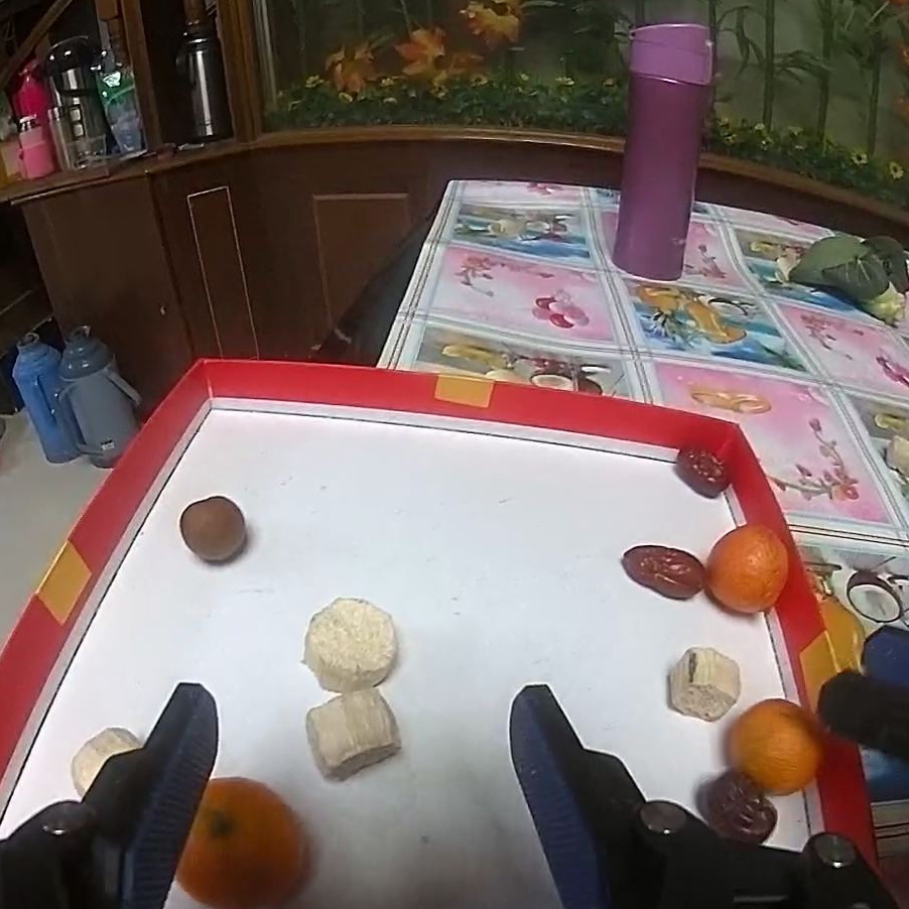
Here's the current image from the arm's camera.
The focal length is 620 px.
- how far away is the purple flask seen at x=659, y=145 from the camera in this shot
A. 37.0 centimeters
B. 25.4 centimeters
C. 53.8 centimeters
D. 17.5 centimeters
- A.
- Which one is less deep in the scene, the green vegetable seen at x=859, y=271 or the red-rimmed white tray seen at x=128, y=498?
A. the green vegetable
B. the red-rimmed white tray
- B.
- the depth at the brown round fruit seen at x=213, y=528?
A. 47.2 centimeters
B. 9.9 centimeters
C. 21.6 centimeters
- C.
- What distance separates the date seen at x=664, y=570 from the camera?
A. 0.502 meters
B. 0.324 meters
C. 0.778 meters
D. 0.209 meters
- D.
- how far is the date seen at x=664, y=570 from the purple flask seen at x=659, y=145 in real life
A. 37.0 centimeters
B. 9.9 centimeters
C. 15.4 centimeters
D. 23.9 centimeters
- A.
